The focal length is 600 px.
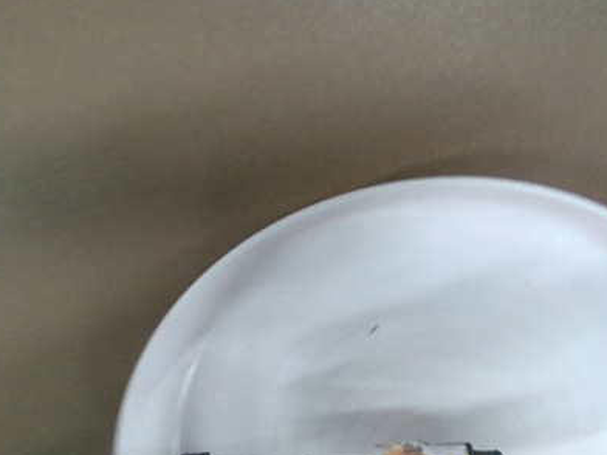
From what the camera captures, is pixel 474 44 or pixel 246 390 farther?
pixel 246 390

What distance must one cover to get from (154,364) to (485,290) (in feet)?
0.302

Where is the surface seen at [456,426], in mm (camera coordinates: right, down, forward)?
(46, 60, 174)

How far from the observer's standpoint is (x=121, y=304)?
0.584 ft

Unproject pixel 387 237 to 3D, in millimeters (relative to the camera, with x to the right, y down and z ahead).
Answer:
(23, 3, 158)

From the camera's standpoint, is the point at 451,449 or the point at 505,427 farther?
the point at 505,427

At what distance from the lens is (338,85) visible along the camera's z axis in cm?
15.6

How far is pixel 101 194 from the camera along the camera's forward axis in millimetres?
170

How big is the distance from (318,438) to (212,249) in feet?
0.211

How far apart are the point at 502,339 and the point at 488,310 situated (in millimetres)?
10

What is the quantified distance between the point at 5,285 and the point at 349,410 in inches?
4.11

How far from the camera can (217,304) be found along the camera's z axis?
16.4cm

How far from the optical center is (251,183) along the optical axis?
16.5cm

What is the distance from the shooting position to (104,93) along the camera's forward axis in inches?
6.41

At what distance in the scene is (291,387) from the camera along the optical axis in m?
0.174

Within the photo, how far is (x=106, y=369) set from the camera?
18.4 cm

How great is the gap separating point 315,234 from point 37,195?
76 mm

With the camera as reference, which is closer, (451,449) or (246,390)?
(451,449)

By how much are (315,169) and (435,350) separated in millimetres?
62

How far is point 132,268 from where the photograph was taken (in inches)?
6.88

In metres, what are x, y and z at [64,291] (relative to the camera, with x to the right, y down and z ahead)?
(-0.067, 0.019, 0.179)
